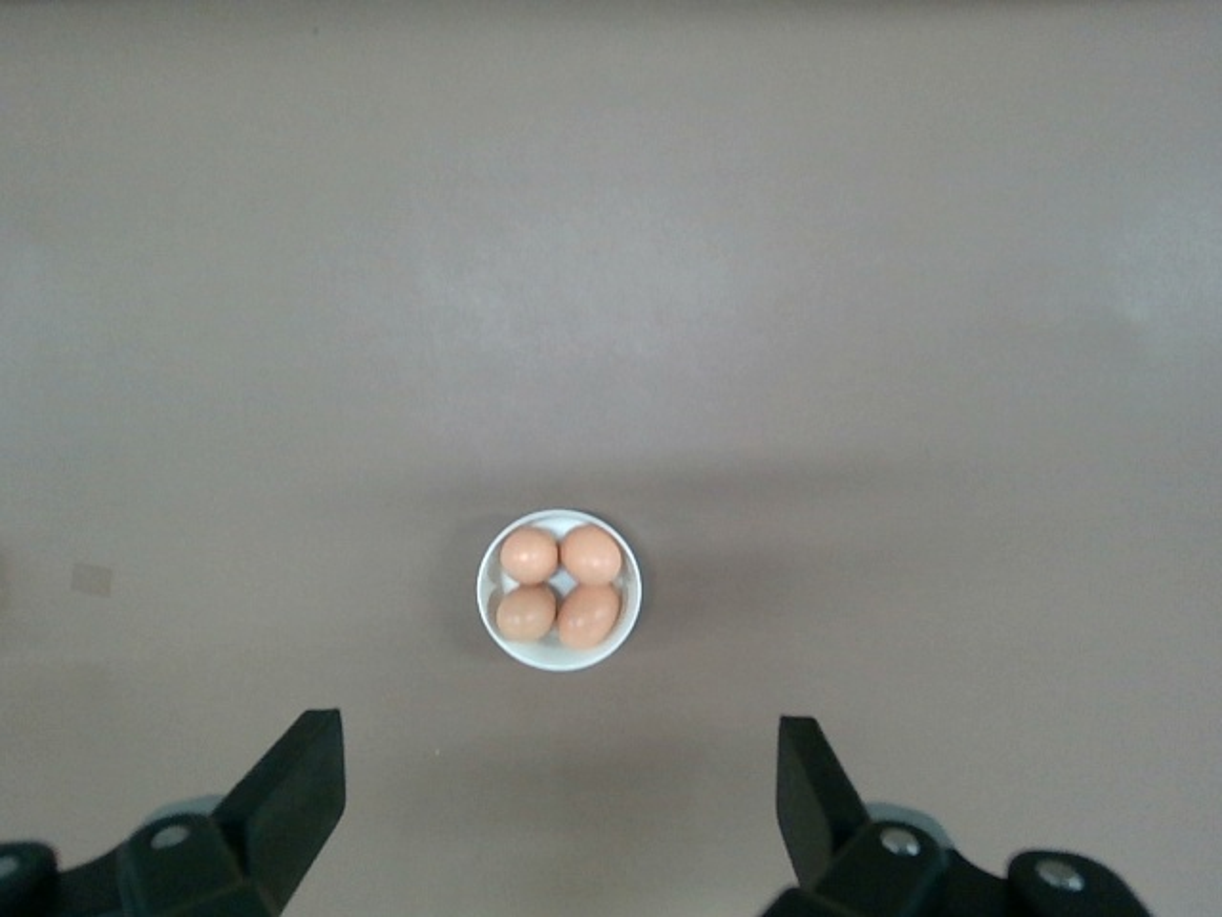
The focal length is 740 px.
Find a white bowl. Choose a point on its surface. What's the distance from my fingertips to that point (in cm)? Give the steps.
Where the fingertips would meet: pixel (567, 730), depth ≈ 16.4 cm
White bowl: pixel (545, 654), depth ≈ 54.9 cm
Forward = object depth − fingertip depth = 54.9 − 16.4 = 38.5 cm
Right of the fingertips ≈ -4.2 cm
Down from the fingertips ≈ 8.4 cm
Total distance = √(forward² + right² + down²) = √(38.5² + (-4.2)² + 8.4²) = 39.6 cm
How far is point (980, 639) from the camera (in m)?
0.597
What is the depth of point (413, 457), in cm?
57.1
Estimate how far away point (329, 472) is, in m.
0.571
